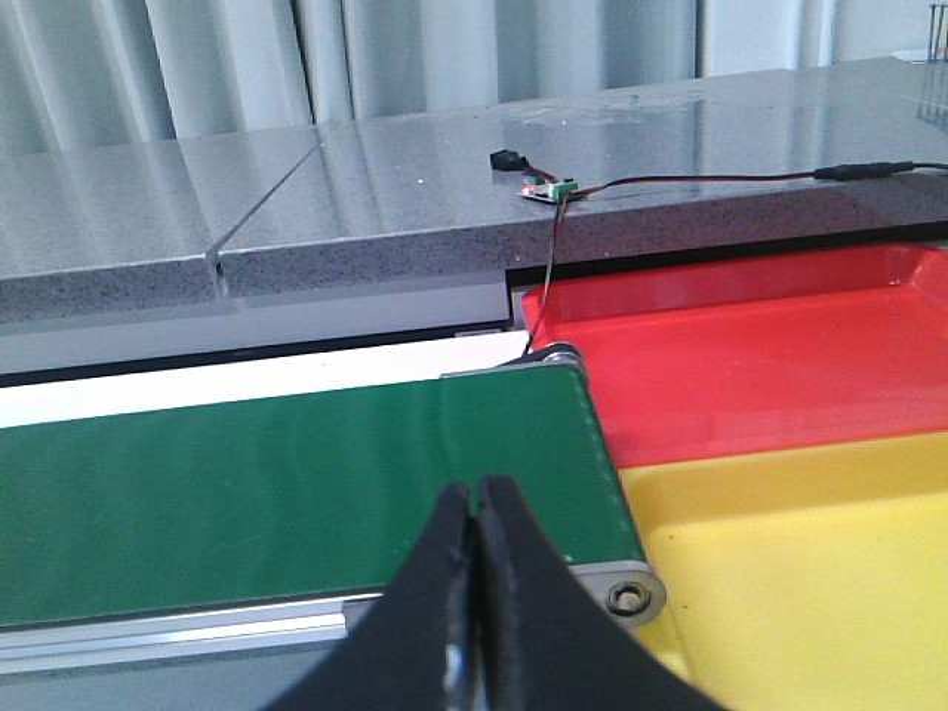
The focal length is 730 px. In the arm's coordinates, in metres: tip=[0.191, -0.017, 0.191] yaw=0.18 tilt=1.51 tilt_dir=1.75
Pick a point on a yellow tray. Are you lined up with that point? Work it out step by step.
Yellow tray: at (802, 559)
Going straight down, the gripper lands: below the image
Gap right in the image ~ 0.134 m
Gap up in the image ~ 0.178 m
Image right, in the arm's axes = (cos(yaw), sin(yaw)) = (cos(0.18), sin(0.18)) = (0.984, 0.179)
Image up, in the arm's axes = (-sin(yaw), cos(yaw)) = (-0.179, 0.984)
Move = gap right * image right + gap up * image up = 0.134 * (0.984, 0.179) + 0.178 * (-0.179, 0.984) = (0.100, 0.199) m
Target = tip + move = (0.191, -0.017) + (0.100, 0.199) = (0.291, 0.182) m
Distance to move = sqrt(0.100**2 + 0.199**2) = 0.223 m
Lined up (within 0.02 m)? 0.223 >= 0.02, so no
